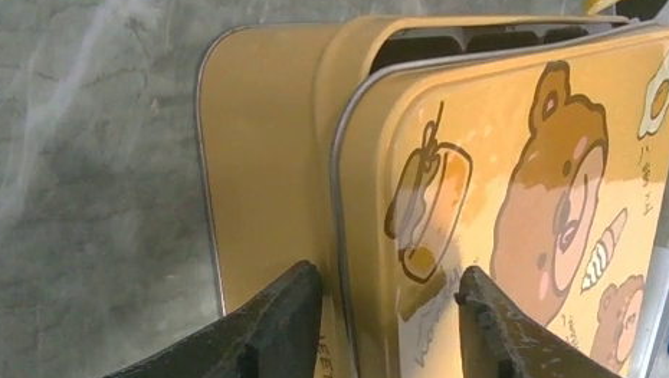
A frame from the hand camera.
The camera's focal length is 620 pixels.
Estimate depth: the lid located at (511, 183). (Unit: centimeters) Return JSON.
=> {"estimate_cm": 15.9}
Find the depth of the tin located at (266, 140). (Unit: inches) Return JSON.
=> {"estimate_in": 5.9}
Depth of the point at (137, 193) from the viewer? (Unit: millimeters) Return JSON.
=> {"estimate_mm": 161}
